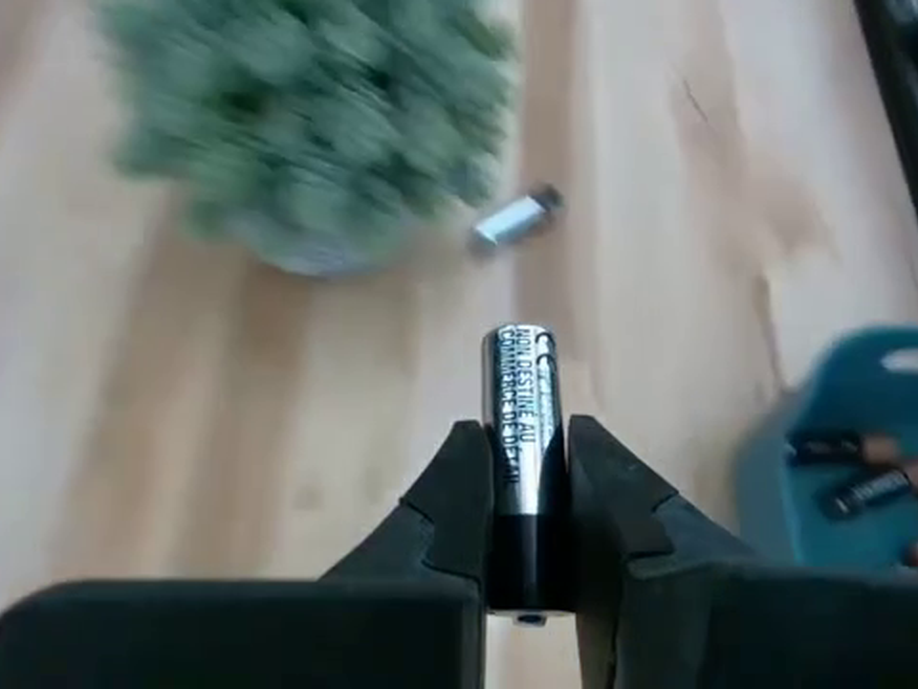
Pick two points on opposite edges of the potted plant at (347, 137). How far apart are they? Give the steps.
Real size: about 13.6 cm
Edge pixels: (123, 137), (503, 137)
Size in the image = 503 - 123 = 380 px
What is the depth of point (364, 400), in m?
0.268
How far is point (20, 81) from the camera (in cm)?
31.9
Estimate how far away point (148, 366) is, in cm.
26.5
